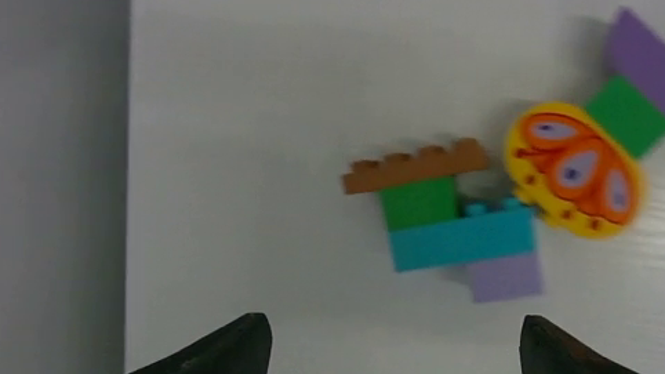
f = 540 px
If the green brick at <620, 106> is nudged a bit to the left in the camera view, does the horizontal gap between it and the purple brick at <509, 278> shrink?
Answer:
yes
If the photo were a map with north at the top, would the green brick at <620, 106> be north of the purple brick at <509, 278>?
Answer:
yes
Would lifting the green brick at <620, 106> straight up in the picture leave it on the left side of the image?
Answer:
no
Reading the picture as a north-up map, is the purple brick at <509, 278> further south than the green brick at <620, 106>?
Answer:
yes
